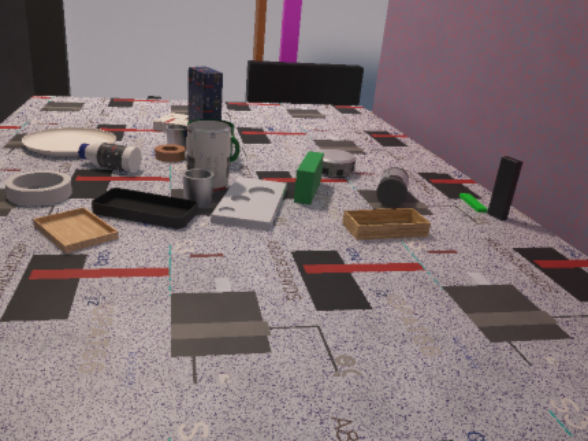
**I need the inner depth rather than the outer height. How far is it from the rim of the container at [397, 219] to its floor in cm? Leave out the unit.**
2.1

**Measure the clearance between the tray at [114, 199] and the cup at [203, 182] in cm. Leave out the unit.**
1.2

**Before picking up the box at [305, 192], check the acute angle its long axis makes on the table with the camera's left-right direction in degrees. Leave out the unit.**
79

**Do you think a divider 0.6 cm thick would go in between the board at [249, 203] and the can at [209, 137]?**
Yes

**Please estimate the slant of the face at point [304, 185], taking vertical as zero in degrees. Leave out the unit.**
1

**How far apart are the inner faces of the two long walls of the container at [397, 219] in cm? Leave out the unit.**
5.3

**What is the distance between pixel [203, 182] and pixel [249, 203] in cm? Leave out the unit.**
8.0

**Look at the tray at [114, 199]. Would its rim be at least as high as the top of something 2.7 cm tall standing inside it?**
No

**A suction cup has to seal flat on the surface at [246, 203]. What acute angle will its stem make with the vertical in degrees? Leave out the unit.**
6

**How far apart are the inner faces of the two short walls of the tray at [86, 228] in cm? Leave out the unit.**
9.9

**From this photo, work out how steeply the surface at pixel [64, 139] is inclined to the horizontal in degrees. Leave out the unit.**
2

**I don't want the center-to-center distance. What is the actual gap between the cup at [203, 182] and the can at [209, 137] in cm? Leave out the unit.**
1.6

